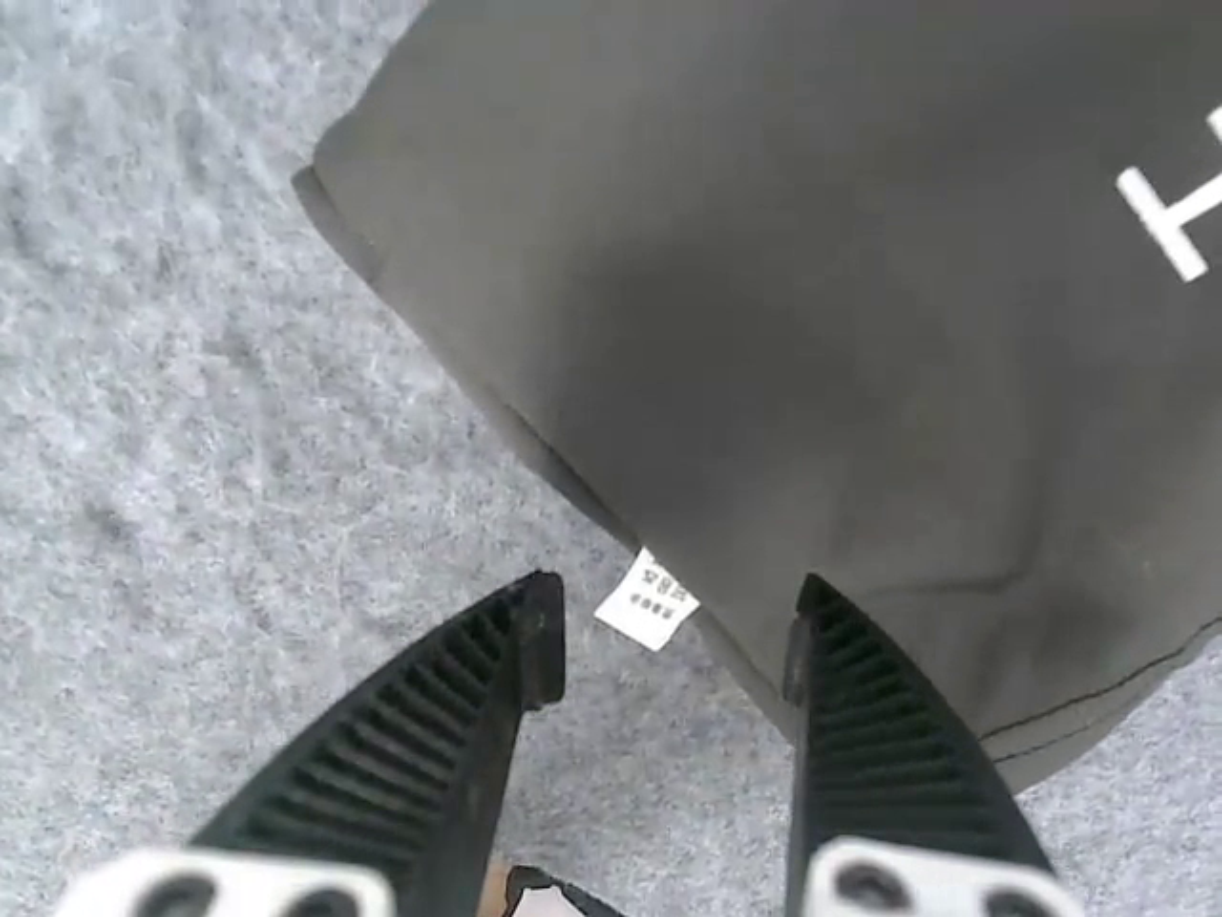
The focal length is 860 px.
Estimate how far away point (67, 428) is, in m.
0.192
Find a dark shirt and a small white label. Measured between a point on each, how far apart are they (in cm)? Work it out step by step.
Dark shirt: pixel (764, 287), depth ≈ 12.6 cm
Small white label: pixel (648, 598), depth ≈ 13.9 cm
Offset in the image plane ≈ 5.1 cm
Depth offset = 13.9 - 12.6 = 1.3 cm
Straight-line distance = sqrt(offset in the image plane^2 + depth offset^2) = sqrt(5.1^2 + 1.3^2) = 5.3 cm
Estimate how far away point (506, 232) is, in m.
0.122
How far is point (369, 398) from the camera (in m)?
0.189
